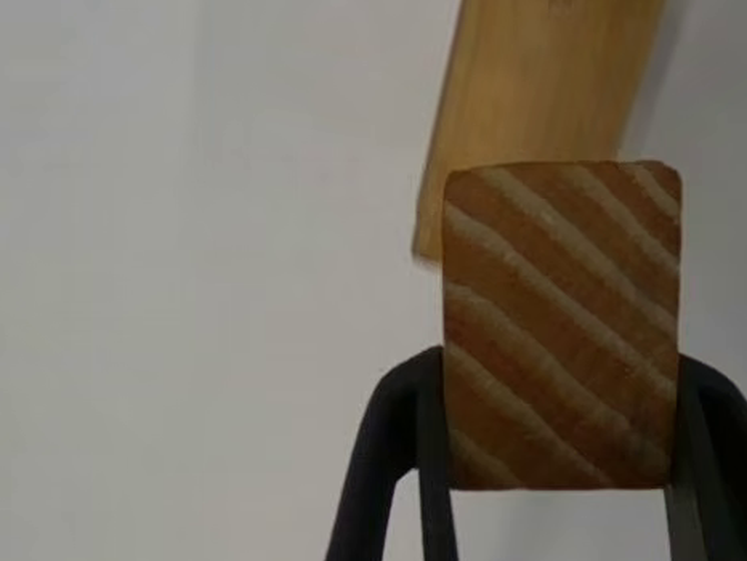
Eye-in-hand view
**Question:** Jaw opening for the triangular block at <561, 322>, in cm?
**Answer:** 2.4

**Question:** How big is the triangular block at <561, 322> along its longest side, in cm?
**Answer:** 3.5

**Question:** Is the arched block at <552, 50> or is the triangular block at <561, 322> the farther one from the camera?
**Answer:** arched block

